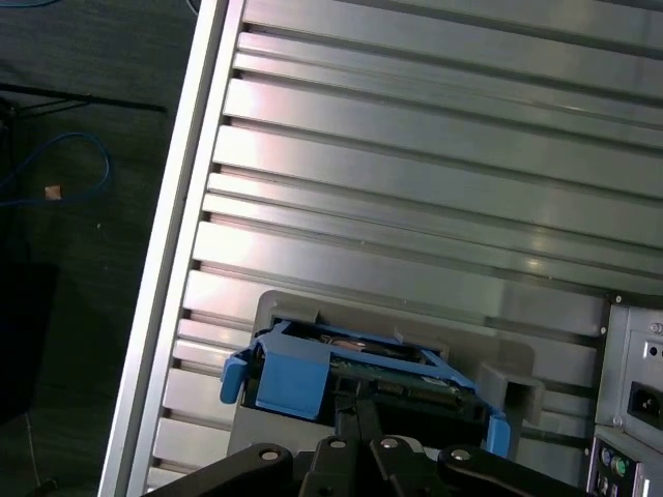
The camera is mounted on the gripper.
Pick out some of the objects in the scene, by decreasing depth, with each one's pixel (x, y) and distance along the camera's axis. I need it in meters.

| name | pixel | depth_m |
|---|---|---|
| blue cable | [93, 191] | 1.182 |
| blue hard drive caddy | [299, 371] | 0.165 |

